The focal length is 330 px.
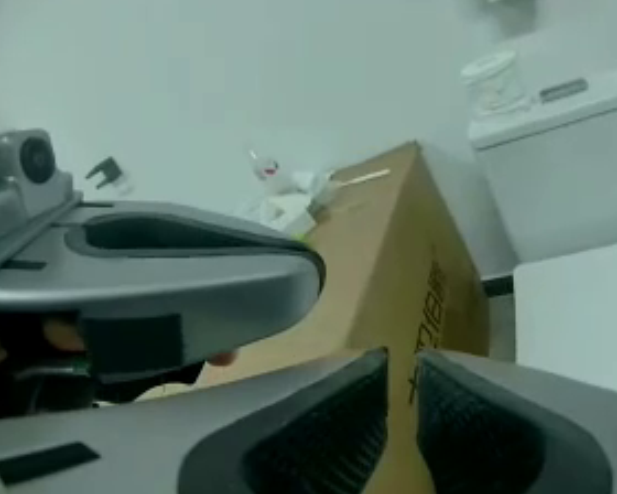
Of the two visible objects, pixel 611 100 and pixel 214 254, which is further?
pixel 611 100

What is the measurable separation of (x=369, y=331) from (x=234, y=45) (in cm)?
81.7

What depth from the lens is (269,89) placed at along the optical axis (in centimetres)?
87.8

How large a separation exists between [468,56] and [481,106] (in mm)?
249

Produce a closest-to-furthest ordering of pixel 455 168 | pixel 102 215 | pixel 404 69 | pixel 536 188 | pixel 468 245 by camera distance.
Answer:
pixel 102 215
pixel 536 188
pixel 404 69
pixel 455 168
pixel 468 245

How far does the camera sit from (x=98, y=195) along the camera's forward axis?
5.403 feet

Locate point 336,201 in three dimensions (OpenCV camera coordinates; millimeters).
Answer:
(65, -110, 813)

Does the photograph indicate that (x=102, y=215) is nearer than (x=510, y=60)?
Yes

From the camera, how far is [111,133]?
130.6 cm

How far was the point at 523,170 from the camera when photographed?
47.7 cm

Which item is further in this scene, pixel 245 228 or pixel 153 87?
pixel 153 87

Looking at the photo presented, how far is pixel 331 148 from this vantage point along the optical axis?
926 mm

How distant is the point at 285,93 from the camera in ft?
2.849

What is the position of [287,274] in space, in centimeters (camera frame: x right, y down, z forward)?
(-0.6, 0.8, 10.4)

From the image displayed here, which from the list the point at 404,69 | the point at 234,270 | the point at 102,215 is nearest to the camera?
the point at 234,270

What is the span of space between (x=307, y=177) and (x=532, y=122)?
0.627m

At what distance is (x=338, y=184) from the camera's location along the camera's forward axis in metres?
0.884

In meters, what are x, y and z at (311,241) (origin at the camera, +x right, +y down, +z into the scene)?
(0.006, -0.011, 0.716)

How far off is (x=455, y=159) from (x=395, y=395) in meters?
0.610

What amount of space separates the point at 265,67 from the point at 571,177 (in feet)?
2.606

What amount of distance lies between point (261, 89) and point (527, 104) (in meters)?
0.711

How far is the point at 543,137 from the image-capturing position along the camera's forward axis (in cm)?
42.4

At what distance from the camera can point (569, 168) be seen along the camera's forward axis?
0.432 metres
